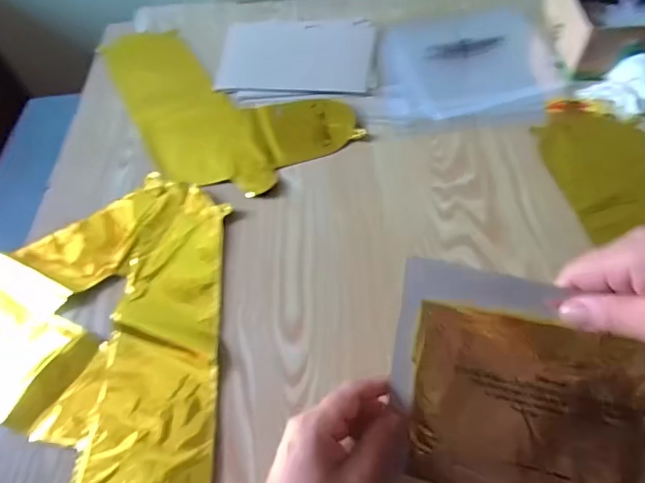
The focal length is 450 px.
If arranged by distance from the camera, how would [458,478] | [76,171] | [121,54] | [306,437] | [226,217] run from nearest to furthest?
1. [306,437]
2. [458,478]
3. [226,217]
4. [76,171]
5. [121,54]

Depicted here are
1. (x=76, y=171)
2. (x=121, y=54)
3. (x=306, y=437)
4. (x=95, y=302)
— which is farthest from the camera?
(x=121, y=54)

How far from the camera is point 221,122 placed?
61.1cm

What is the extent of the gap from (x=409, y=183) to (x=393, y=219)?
2.13 inches

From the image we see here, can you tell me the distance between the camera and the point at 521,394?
0.271 metres

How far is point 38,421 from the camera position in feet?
1.292

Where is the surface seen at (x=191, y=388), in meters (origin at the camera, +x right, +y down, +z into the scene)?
(-0.113, 0.128, 0.393)

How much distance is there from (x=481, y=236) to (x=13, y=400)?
0.465 metres

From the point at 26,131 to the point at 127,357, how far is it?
45.3cm

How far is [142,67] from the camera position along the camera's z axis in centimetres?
64.1

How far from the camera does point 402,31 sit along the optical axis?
2.284 ft

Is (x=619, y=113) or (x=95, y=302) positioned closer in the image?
(x=95, y=302)

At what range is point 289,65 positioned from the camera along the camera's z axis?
672 millimetres

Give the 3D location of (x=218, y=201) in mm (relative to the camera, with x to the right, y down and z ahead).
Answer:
(-119, -45, 525)

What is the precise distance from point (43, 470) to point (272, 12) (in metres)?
0.707

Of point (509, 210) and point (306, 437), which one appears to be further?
point (509, 210)

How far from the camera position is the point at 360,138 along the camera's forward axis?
565 mm

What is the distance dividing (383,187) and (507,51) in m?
0.324

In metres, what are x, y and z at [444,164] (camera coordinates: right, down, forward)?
(0.144, -0.091, 0.530)

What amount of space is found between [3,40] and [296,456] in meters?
1.165

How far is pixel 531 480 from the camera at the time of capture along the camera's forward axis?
0.990 ft

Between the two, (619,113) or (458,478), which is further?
(619,113)

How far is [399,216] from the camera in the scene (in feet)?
1.608
